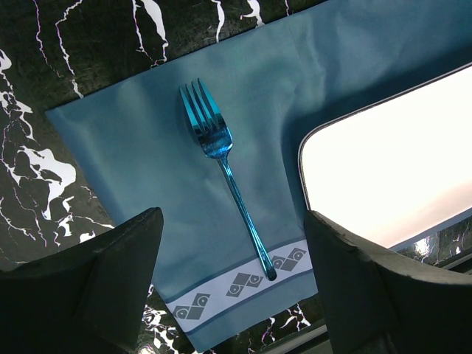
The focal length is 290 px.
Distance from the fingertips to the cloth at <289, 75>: 13.5cm.
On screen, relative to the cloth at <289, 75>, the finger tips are lower.
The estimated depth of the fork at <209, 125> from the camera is 21.3cm.
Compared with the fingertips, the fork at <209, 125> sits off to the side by 1.9cm left.
